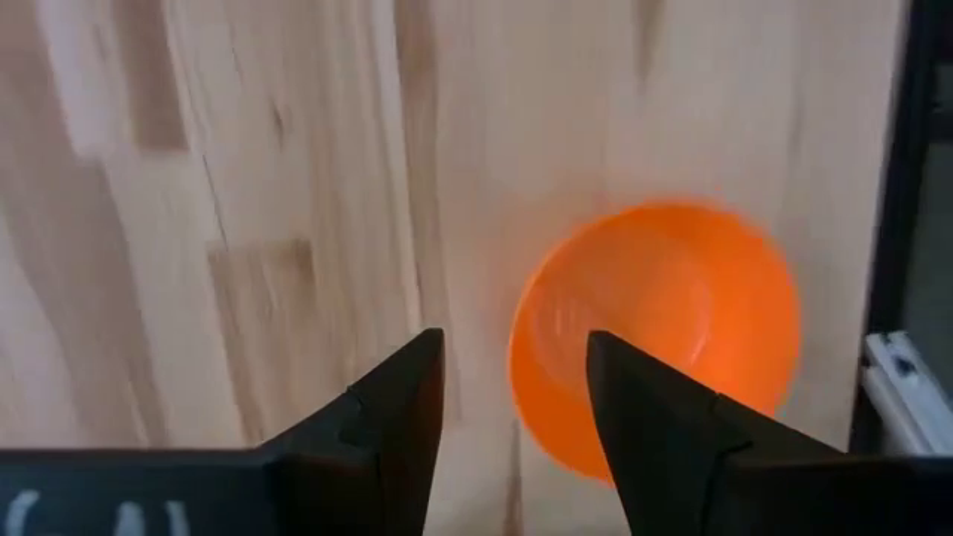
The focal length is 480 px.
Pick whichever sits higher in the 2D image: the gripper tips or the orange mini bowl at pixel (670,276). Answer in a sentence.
The orange mini bowl at pixel (670,276) is higher in the 2D image.
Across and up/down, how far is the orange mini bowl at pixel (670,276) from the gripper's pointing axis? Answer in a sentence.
Go 3.2 inches right and 1.0 inches down.
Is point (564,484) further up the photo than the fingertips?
No.
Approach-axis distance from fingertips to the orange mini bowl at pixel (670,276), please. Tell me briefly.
4.7 inches.
